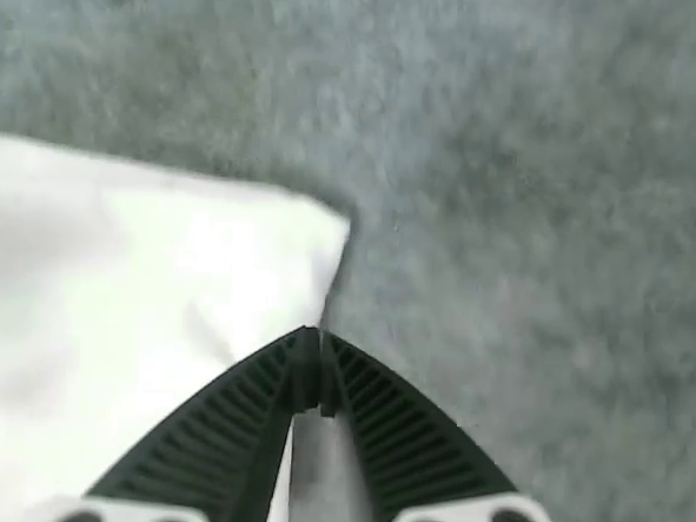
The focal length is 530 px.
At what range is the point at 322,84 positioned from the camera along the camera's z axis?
0.16m

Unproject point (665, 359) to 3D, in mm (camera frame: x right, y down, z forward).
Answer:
(109, 34, 182)

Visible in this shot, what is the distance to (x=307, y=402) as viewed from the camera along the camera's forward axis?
0.12m

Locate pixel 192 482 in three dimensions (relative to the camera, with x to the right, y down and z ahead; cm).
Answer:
(-2.4, 3.4, 8.2)

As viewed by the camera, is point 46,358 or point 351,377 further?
point 46,358

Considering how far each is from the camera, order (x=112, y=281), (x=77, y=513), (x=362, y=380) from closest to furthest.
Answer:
(x=77, y=513), (x=362, y=380), (x=112, y=281)

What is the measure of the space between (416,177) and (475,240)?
2.9 cm

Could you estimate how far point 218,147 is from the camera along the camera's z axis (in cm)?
16.9

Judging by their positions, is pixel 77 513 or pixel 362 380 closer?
pixel 77 513

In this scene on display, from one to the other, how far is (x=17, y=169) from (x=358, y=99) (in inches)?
4.36

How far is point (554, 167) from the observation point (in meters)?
0.17

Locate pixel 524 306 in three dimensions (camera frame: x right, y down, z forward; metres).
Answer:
(0.060, 0.016, 0.179)

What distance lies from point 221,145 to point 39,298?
8.3cm

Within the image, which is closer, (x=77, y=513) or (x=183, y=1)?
(x=77, y=513)

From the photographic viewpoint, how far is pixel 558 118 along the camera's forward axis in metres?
0.16

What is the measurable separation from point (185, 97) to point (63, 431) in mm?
128

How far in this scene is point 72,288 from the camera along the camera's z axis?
0.598 feet

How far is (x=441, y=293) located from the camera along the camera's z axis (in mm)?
179

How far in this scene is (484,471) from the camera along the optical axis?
0.279 feet

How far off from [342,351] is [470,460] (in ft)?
0.14

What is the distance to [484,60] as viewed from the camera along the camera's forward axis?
16.1 cm

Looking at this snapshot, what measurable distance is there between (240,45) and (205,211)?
53mm

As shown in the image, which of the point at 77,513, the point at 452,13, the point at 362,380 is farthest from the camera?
the point at 452,13
